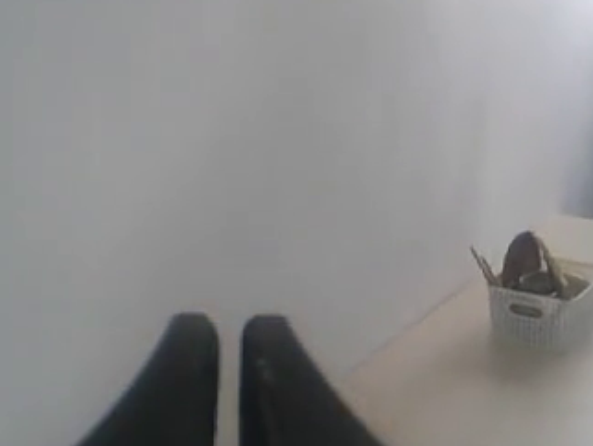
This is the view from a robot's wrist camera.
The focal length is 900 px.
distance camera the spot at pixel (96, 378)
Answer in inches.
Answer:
About 31.7 inches
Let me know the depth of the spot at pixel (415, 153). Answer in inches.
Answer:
About 50.2 inches
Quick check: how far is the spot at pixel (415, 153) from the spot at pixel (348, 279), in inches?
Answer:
About 8.7 inches
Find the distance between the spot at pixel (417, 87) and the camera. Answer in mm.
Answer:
About 1248 millimetres
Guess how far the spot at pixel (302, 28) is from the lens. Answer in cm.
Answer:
About 98.9 centimetres
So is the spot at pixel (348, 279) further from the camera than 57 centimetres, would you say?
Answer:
Yes
